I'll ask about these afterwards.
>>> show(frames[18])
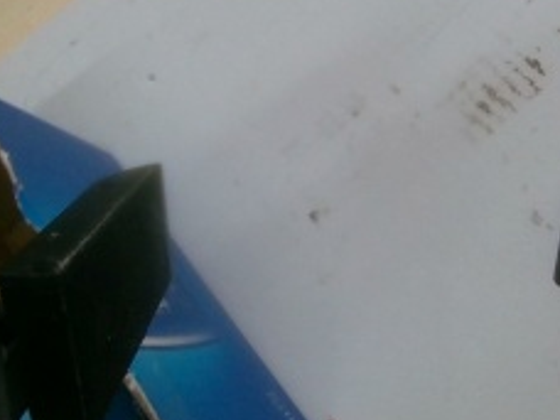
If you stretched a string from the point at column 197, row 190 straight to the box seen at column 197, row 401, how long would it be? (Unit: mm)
It comes to 168 mm.
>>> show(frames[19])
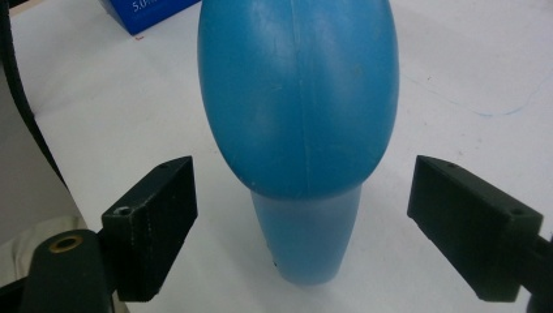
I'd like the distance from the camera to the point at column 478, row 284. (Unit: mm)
The camera is 73 mm from the point at column 478, row 284.
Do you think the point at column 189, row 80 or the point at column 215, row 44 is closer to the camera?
It's the point at column 215, row 44.
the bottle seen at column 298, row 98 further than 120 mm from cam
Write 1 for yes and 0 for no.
0
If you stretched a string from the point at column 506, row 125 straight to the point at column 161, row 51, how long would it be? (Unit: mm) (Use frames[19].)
Somewhere around 358 mm.
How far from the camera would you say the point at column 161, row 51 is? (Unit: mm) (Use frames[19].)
It's roughly 338 mm from the lens.
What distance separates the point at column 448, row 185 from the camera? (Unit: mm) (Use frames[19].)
Its depth is about 83 mm.
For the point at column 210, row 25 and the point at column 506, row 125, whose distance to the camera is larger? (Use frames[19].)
The point at column 506, row 125 is further.
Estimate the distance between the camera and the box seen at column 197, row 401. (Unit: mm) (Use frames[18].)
Maybe 234 mm.
